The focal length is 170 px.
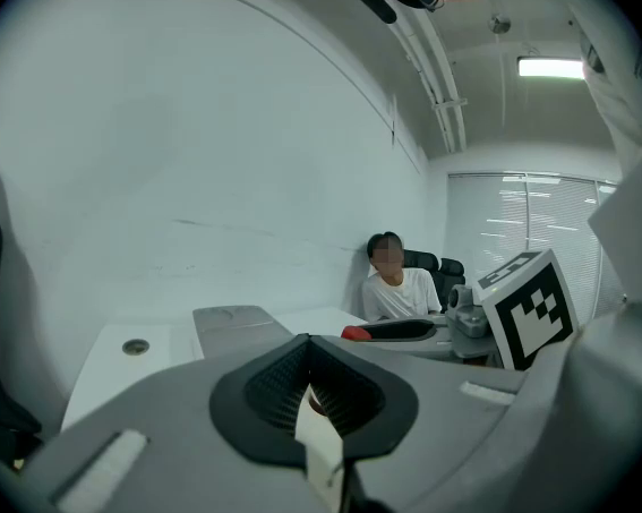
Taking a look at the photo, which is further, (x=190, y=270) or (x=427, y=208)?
(x=427, y=208)

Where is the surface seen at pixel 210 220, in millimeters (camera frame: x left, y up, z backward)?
(334, 110, -451)

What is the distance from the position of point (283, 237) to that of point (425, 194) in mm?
2302

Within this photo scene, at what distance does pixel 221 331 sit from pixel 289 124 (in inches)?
29.78

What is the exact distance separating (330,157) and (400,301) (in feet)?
3.016

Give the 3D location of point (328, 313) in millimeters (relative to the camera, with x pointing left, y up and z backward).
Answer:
(-40, -273, -801)

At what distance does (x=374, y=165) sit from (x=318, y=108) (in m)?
0.553

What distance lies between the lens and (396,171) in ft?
4.443

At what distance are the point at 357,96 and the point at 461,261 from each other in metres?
2.284

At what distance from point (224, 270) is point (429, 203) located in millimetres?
2675

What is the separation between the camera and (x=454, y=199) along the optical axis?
2.036 metres

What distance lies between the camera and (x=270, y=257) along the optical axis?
0.620m

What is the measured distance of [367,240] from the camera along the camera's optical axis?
110.4 cm

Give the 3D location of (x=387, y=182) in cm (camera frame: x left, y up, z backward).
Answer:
(-52.7, 57.3, -123.7)

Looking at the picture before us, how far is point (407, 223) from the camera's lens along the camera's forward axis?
5.328 feet

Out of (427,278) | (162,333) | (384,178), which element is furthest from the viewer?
(384,178)

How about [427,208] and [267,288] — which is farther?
[427,208]

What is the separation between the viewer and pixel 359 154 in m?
0.936

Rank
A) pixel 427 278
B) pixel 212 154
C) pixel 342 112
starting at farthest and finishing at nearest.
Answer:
pixel 427 278, pixel 342 112, pixel 212 154

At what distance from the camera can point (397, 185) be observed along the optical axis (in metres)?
1.384

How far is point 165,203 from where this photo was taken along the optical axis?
0.351 m

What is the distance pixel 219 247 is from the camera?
48.2 cm

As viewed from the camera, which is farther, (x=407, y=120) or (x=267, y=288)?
(x=407, y=120)
